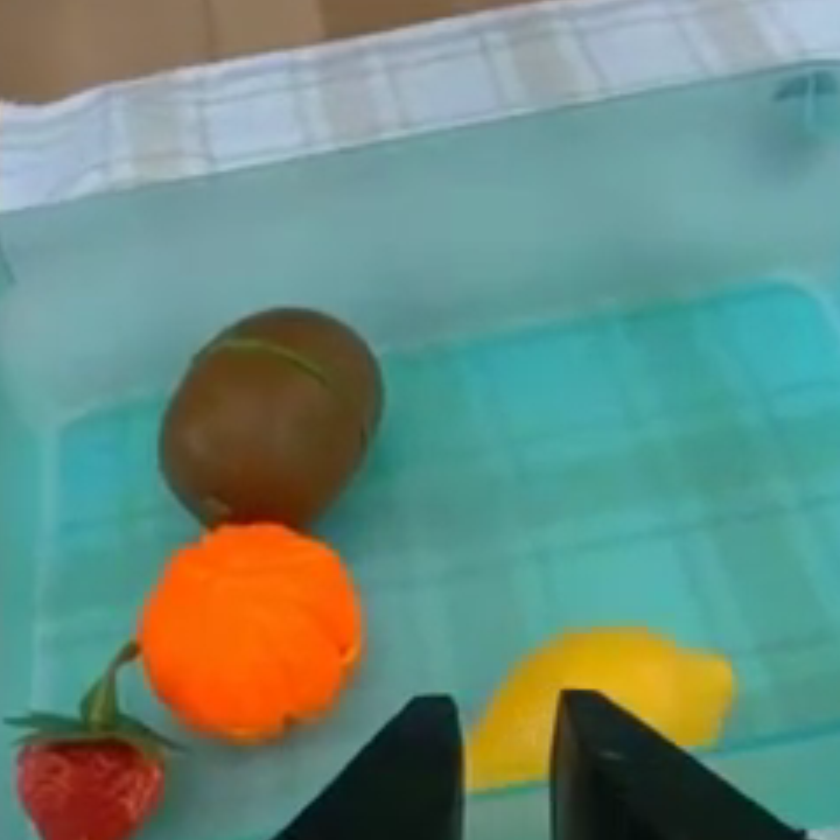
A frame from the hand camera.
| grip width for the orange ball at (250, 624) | 4.8 centimeters |
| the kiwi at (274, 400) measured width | 6.1 centimeters |
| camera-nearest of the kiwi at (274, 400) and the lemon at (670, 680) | the lemon |
